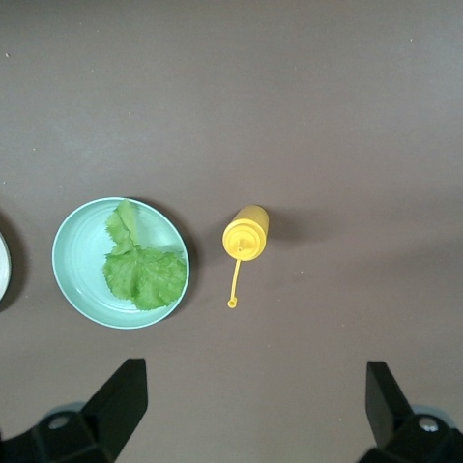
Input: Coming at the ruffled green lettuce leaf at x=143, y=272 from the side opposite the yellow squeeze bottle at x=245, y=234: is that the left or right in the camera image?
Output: Left
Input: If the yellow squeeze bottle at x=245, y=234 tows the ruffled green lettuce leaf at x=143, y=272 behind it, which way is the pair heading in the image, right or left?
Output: Right
